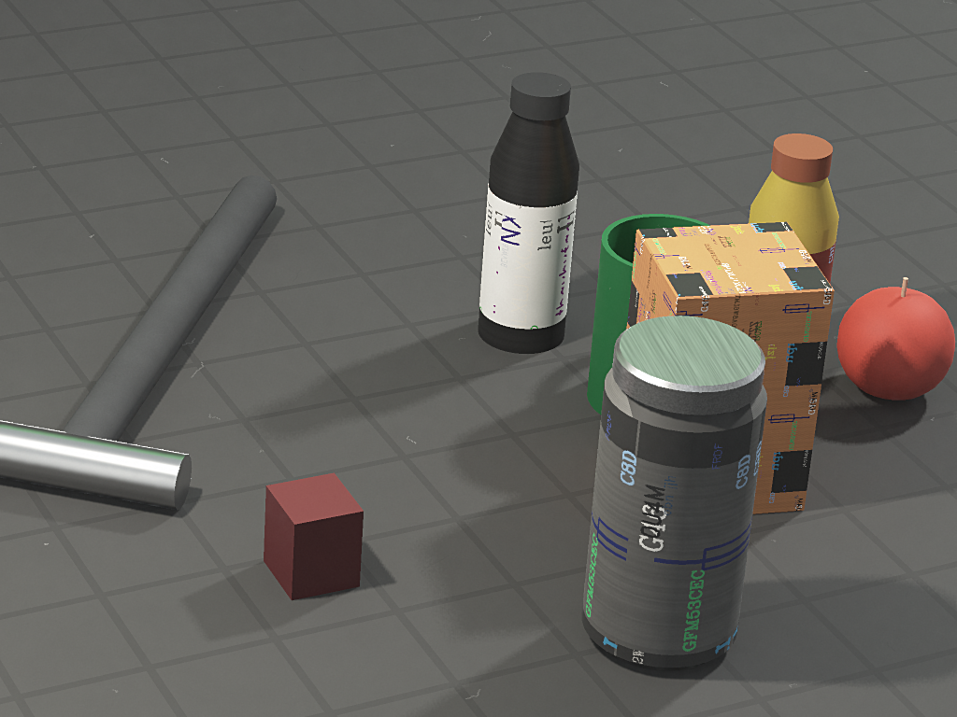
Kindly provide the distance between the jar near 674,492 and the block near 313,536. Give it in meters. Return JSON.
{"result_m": 0.17}
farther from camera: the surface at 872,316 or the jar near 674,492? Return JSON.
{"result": "surface at 872,316"}
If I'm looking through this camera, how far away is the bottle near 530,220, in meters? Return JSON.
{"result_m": 1.56}
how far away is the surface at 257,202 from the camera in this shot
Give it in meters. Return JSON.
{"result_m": 1.68}
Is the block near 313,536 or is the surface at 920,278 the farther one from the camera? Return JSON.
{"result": "surface at 920,278"}
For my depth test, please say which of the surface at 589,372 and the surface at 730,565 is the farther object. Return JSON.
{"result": "surface at 589,372"}
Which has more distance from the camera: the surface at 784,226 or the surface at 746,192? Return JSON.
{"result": "surface at 746,192"}
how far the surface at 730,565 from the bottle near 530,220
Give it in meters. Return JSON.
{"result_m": 0.29}
